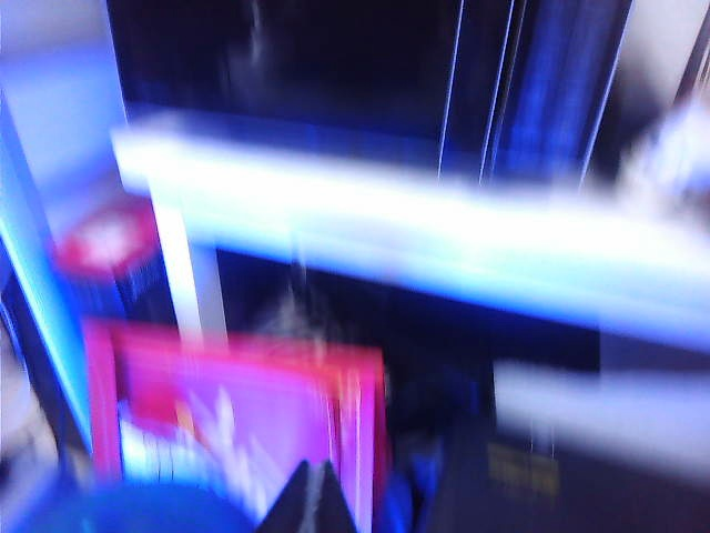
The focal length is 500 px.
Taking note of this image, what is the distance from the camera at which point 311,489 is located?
8.8 centimetres

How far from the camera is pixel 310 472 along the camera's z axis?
0.305ft

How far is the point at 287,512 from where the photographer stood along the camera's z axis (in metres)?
0.080

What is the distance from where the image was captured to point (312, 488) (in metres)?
0.089

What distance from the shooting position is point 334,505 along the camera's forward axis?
83 millimetres

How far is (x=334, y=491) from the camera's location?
85 mm
